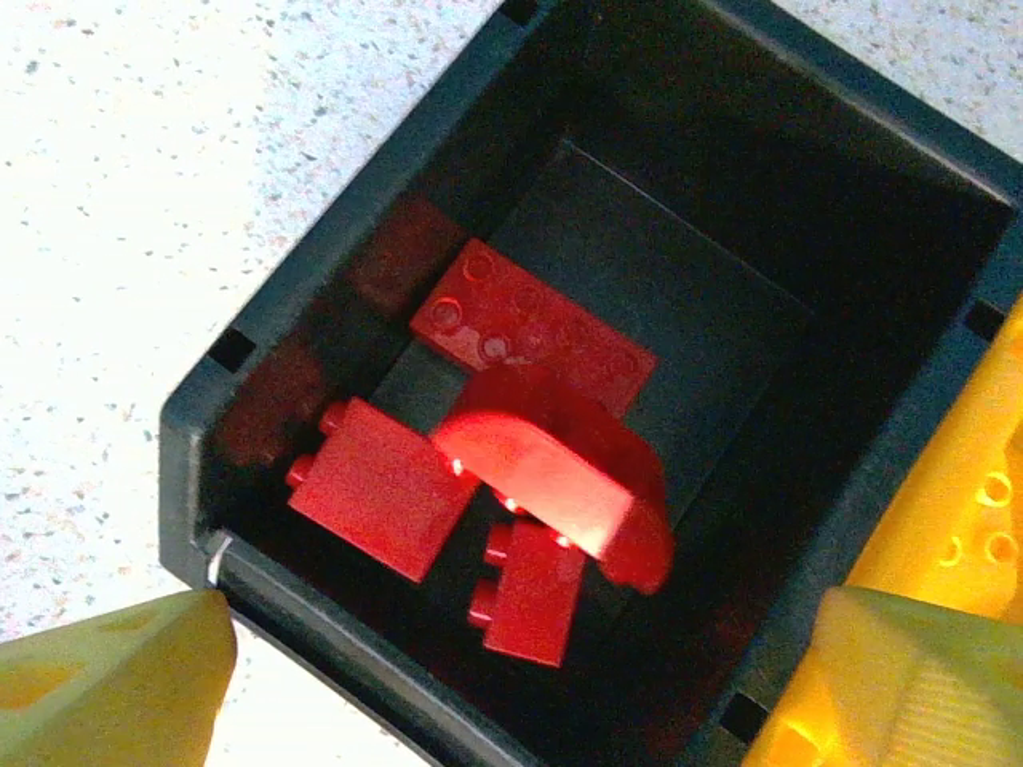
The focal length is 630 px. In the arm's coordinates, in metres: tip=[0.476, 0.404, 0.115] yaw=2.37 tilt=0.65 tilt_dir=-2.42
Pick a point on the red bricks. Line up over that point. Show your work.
Red bricks: pixel (528, 464)
Spot straight below the gripper: (507, 578)
Error right in the image ≈ 0.005 m
Error up in the image ≈ 0.027 m
Image right, in the arm's axes = (cos(yaw), sin(yaw)) = (cos(2.37), sin(2.37)) = (-0.717, 0.697)
Image up, in the arm's axes = (-sin(yaw), cos(yaw)) = (-0.697, -0.717)
Move = error right × image right + error up × image up = 0.005 × (-0.717, 0.697) + 0.027 × (-0.697, -0.717) = (-0.022, -0.016) m
Target = tip + move = (0.476, 0.404) + (-0.022, -0.016) = (0.454, 0.388) m
Distance to move = √((-0.022)² + (-0.016)²) = 0.027 m
Already lined up (within 0.02 m)? 0.027 ≥ 0.02, so no
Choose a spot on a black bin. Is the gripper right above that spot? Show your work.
Black bin: pixel (328, 232)
Spot straight below the gripper: (507, 578)
Error right in the image ≈ -0.037 m
Error up in the image ≈ 0.071 m
Image right, in the arm's axes = (cos(yaw), sin(yaw)) = (cos(2.37), sin(2.37)) = (-0.717, 0.697)
Image up, in the arm's axes = (-sin(yaw), cos(yaw)) = (-0.697, -0.717)
Move = error right × image right + error up × image up = -0.037 × (-0.717, 0.697) + 0.071 × (-0.697, -0.717) = (-0.023, -0.077) m
Target = tip + move = (0.476, 0.404) + (-0.023, -0.077) = (0.453, 0.327) m
Distance to move = √((-0.023)² + (-0.077)²) = 0.080 m
Lined up (within 0.02 m)? 0.080 ≥ 0.02, so no
